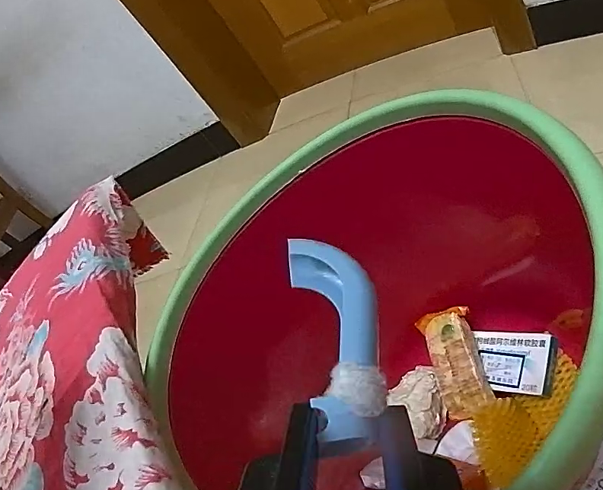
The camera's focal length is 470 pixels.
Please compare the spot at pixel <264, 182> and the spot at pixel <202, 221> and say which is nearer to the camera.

spot at pixel <264, 182>

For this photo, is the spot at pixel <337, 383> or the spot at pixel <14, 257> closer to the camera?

spot at pixel <337, 383>

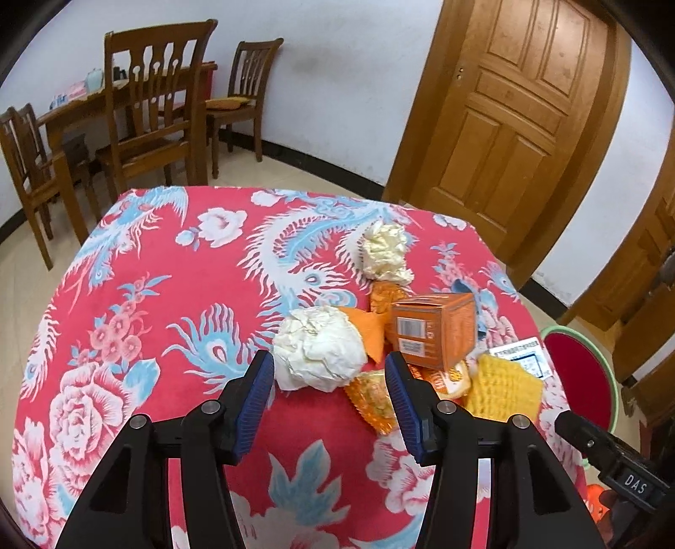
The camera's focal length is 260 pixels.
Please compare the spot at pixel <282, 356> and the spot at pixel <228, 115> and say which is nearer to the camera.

spot at pixel <282, 356>

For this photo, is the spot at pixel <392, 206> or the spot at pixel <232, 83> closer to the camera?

spot at pixel <392, 206>

